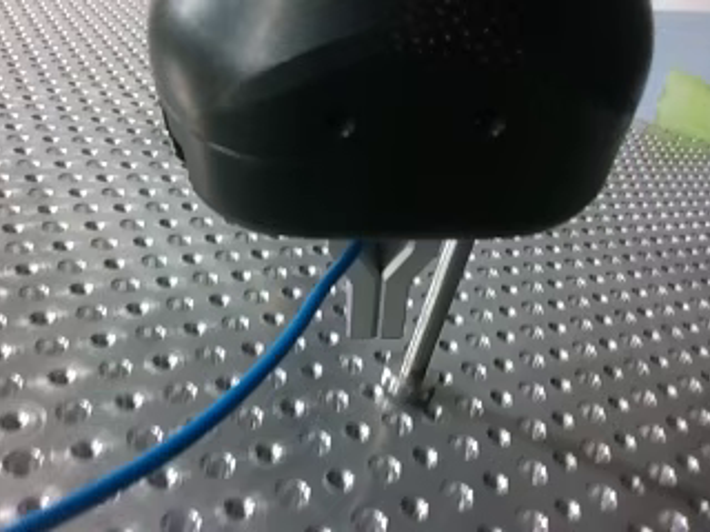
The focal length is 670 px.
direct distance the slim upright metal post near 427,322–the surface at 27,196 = 0.17 m
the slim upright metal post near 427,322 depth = 0.20 m
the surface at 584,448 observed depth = 0.21 m
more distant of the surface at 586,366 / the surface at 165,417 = the surface at 586,366
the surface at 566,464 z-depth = 0.20 m
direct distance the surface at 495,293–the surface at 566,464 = 0.10 m
